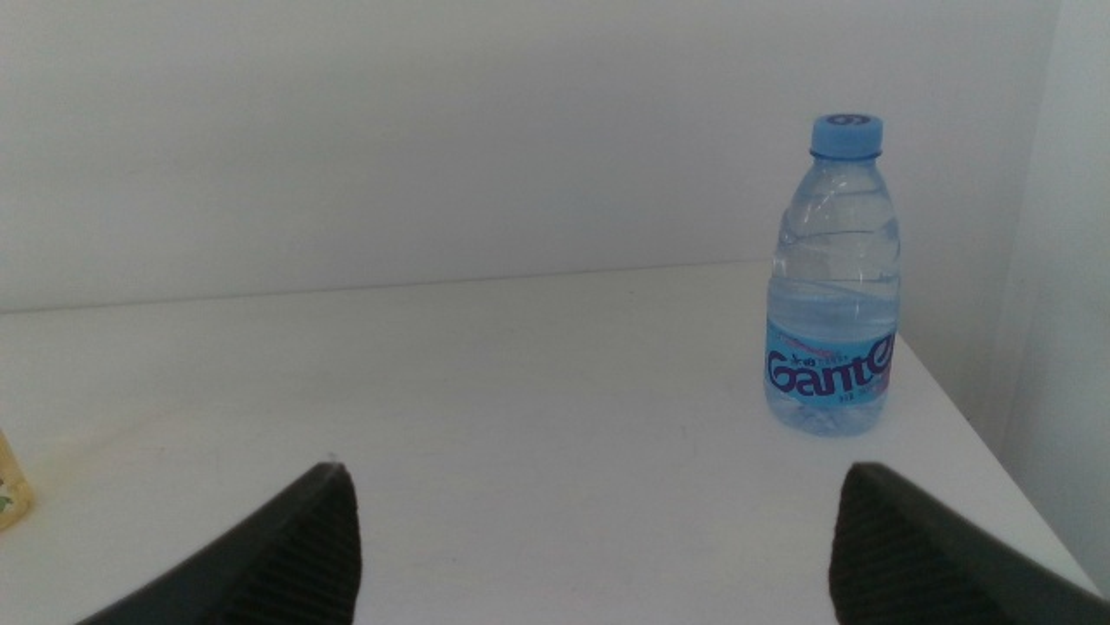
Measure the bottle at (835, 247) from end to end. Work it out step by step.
True size ≈ 15.9 cm
Opposite edges: (826, 435), (843, 114)
Size in pixels = sqrt((843 - 826)^2 + (435 - 114)^2) = 321 px
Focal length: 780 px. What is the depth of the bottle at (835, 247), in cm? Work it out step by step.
Depth = focal length * true size / size in pixels = 780 * 15.9 / 321 = 38.6 cm
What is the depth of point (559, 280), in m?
0.617
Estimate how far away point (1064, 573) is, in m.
0.315
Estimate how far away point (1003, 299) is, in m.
0.630
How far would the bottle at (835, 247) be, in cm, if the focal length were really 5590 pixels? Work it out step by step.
Depth = focal length * true size / size in pixels = 5590 * 15.9 / 321 = 276.9 cm
